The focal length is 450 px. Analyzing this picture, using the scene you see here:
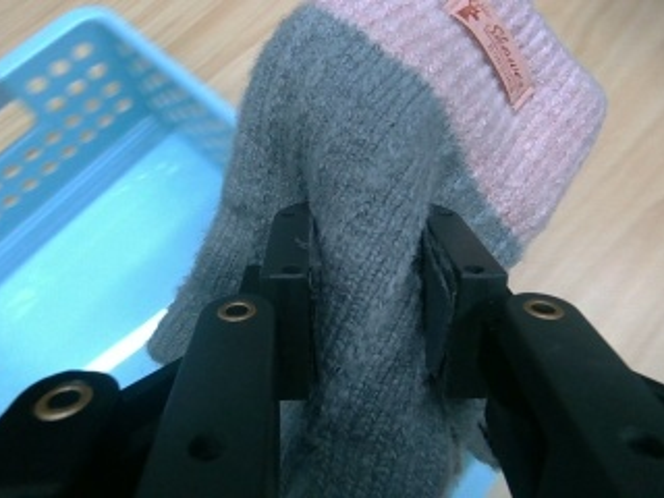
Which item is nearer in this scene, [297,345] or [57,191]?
[297,345]

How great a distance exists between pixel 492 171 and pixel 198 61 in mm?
285

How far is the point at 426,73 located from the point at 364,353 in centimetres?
6.4

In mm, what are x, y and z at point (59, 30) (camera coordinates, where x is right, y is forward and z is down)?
(-143, 235, -115)

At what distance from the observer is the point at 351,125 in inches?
3.85

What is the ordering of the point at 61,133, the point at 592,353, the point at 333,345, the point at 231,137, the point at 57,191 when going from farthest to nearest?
the point at 57,191 > the point at 61,133 > the point at 231,137 > the point at 333,345 > the point at 592,353

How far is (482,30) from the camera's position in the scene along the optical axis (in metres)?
0.112

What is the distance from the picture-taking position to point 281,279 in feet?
0.254

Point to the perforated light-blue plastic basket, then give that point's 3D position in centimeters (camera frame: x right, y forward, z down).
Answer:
(48, 231), at (-18.2, 28.8, -1.1)

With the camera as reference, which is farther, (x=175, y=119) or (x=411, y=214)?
(x=175, y=119)

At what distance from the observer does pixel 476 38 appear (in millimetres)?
111

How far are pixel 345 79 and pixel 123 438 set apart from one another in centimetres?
8.1

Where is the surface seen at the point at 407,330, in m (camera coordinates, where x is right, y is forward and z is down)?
(0.016, 0.093, 0.017)

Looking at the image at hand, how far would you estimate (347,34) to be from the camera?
0.334 ft

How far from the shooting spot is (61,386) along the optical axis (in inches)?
2.40

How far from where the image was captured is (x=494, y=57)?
4.43 inches

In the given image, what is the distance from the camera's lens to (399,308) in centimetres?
9.3
